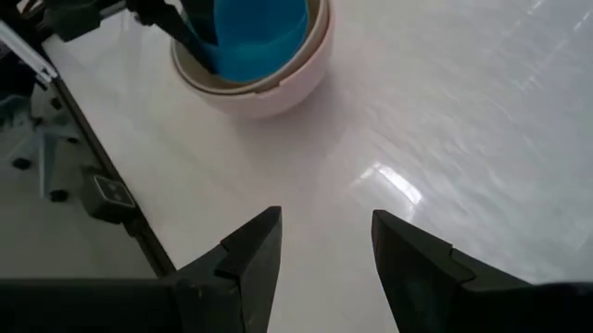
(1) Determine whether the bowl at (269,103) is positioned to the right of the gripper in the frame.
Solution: no
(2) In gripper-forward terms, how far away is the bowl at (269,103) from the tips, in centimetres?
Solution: roughly 19.8 centimetres
